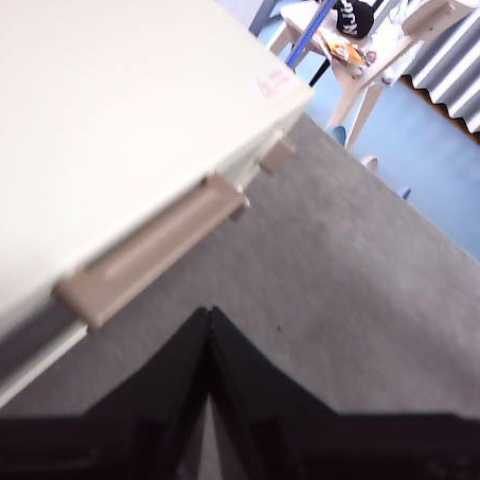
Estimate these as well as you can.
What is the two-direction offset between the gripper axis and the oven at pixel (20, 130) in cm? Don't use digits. nine centimetres to the left, three centimetres up
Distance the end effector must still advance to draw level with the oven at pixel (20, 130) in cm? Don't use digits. fourteen centimetres
